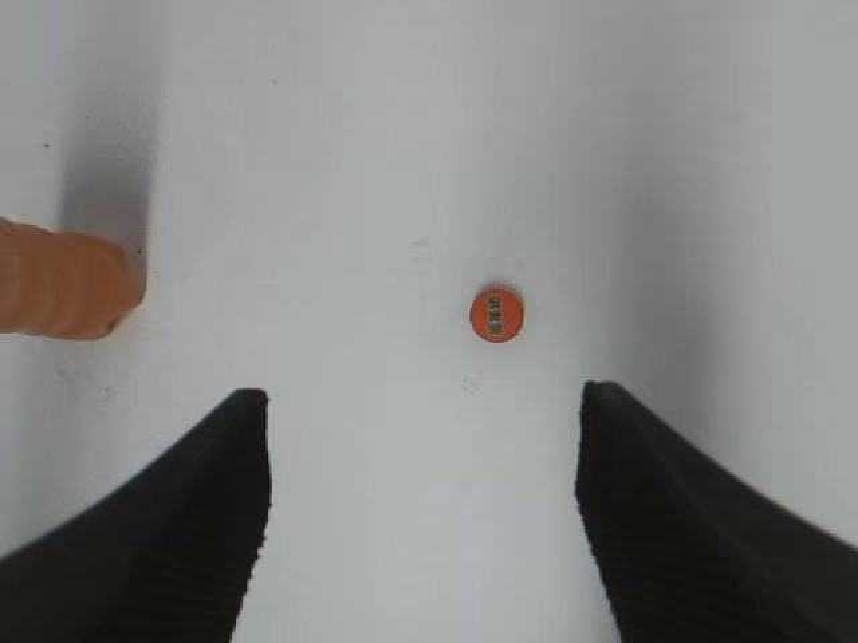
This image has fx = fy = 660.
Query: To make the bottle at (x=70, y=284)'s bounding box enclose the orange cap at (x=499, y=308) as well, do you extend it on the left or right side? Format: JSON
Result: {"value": "right"}
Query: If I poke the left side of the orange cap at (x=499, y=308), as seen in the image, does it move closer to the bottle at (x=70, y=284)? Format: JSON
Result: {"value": "no"}
